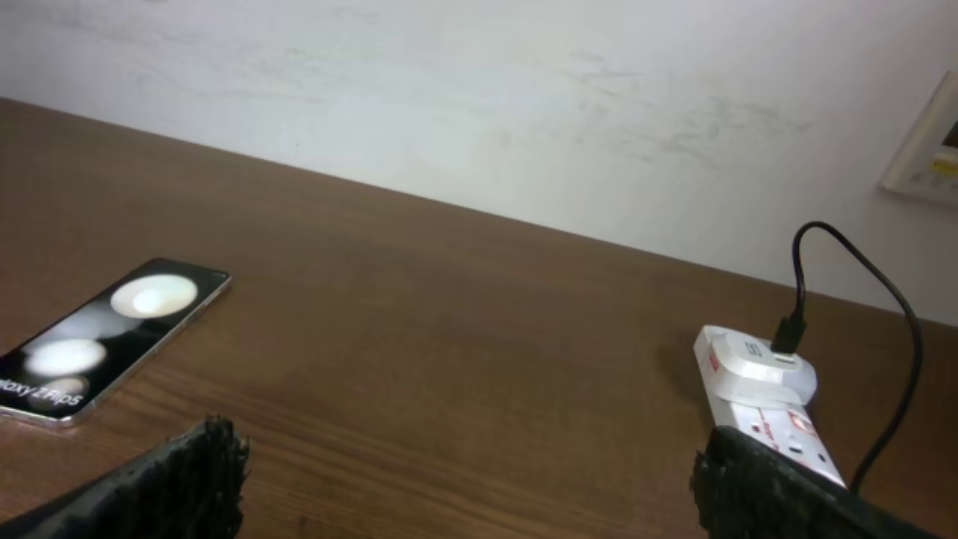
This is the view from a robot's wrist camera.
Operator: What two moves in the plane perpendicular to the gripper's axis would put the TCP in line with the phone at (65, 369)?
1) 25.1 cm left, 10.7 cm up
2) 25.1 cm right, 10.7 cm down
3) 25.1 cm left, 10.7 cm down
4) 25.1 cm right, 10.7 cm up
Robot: 3
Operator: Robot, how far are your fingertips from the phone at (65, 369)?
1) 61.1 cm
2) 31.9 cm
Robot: 2
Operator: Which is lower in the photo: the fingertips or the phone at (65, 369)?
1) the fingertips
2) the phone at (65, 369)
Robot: 1
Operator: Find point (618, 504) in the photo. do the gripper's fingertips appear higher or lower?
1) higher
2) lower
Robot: 1
